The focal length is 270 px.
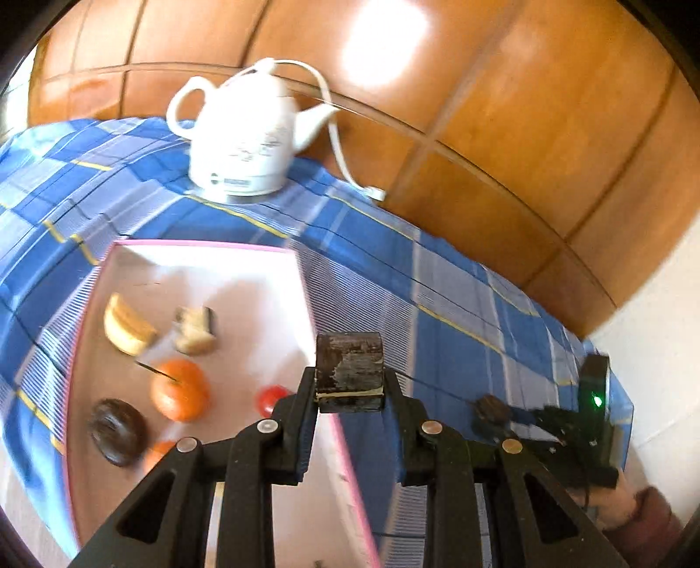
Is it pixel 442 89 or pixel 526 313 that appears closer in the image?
pixel 442 89

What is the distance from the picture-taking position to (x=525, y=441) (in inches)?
7.76

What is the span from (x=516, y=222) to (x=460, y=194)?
139mm

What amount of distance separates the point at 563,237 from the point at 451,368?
0.447 meters

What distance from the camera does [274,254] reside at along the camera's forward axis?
0.813 ft

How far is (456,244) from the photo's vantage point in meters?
0.527

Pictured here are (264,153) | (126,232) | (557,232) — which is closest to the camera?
(126,232)

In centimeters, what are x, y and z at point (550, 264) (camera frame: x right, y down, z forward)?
(47.7, -9.5, 49.8)

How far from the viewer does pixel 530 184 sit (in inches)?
15.54

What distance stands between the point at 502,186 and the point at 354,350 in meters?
0.493

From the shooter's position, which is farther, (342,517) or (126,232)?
(126,232)

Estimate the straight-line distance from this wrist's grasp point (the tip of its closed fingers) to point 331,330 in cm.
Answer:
12.6

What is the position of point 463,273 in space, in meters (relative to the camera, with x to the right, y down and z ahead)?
(0.210, -0.056, 0.455)

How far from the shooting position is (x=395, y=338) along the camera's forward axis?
0.947 feet

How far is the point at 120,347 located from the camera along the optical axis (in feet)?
0.472

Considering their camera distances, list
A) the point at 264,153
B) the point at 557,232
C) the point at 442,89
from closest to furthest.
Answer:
the point at 264,153 → the point at 442,89 → the point at 557,232

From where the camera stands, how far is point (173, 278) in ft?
0.697

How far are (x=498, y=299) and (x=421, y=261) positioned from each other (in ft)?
0.605

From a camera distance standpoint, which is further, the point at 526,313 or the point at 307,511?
the point at 526,313

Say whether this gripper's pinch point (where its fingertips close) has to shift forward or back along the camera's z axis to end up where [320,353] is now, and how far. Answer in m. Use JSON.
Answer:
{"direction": "back", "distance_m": 0.028}

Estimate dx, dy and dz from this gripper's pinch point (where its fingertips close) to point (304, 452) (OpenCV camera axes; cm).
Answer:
(-1.3, 0.9, -6.0)

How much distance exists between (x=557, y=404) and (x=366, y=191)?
526 mm

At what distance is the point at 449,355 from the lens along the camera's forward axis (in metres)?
0.309

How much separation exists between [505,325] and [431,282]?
0.564ft

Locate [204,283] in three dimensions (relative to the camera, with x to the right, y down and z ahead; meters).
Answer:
(-0.133, -0.019, 0.225)

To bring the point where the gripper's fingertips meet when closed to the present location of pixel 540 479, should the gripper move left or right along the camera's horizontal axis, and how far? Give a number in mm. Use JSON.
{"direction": "right", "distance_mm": 50}

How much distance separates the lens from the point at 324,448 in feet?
0.578
